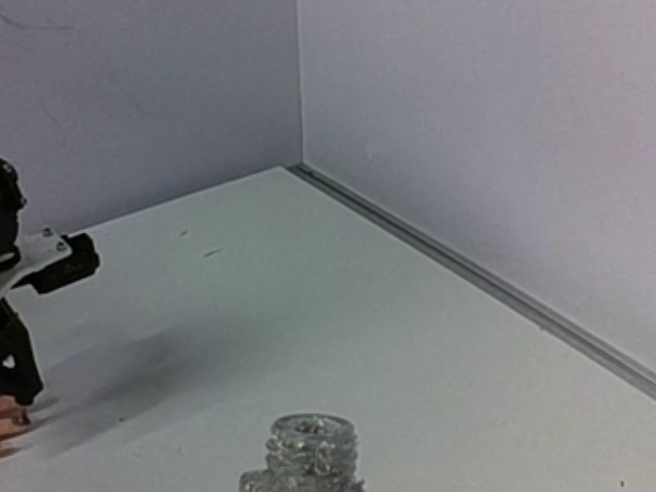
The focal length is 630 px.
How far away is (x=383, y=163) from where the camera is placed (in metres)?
0.789

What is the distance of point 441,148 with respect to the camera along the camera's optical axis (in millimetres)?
690

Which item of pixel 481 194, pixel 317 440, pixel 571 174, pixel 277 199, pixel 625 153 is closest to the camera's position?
pixel 317 440

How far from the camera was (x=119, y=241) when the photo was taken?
0.736 m

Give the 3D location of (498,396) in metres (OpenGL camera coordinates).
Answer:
(0.144, -0.127, -0.507)

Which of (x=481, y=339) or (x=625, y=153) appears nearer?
(x=625, y=153)

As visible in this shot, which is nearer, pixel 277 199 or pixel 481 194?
pixel 481 194

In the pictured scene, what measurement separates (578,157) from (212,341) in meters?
0.379

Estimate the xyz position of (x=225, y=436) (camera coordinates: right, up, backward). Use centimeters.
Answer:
(-8.0, -15.1, -47.6)

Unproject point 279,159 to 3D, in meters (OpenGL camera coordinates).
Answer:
(-0.071, 0.128, -0.922)

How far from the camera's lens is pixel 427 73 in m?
0.670

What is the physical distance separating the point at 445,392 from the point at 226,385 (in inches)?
7.33

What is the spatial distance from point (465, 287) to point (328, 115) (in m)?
0.336

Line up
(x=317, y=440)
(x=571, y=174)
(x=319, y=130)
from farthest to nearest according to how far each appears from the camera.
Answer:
(x=319, y=130) → (x=571, y=174) → (x=317, y=440)

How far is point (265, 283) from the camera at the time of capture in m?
0.656

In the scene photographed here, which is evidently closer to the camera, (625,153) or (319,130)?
(625,153)

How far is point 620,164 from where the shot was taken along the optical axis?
19.92 inches

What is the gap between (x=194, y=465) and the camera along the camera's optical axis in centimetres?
45.0

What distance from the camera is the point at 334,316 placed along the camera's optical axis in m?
0.609

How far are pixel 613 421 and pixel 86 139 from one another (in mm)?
658

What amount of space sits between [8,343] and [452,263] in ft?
1.540

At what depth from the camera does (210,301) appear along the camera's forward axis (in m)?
0.629

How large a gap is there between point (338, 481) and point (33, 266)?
1.216 feet
